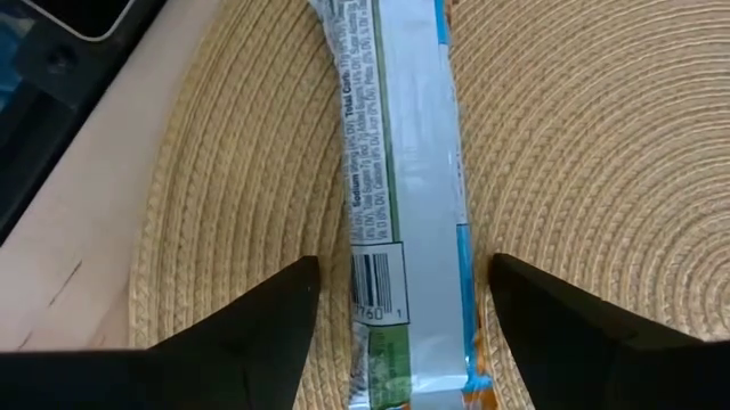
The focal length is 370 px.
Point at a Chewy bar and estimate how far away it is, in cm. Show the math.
Pixel: (414, 311)
Edge pixels: (350, 209), (464, 198)
Span in pixels = sqrt((464 - 350)^2 + (209 - 198)^2) = 115 px
Real span: about 2.8 cm
Depth = focal length * real span / span in pixels = 370 * 2.8 / 115 = 9.0 cm
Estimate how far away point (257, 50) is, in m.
0.112
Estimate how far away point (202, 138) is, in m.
0.109
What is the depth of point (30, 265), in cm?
10.7
